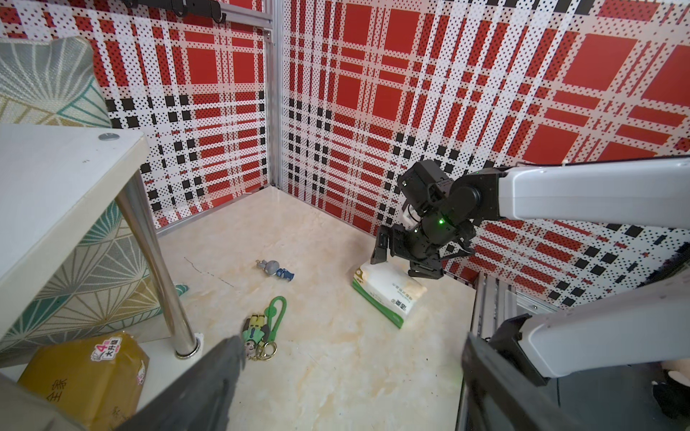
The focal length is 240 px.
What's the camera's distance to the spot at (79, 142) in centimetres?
17.3 centimetres
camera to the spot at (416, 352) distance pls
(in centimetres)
45.4 centimetres
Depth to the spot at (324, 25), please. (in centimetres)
61.5 centimetres
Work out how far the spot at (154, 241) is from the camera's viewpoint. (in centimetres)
23.4 centimetres
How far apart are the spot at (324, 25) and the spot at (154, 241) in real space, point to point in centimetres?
62.0 centimetres
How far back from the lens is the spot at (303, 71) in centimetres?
69.4 centimetres
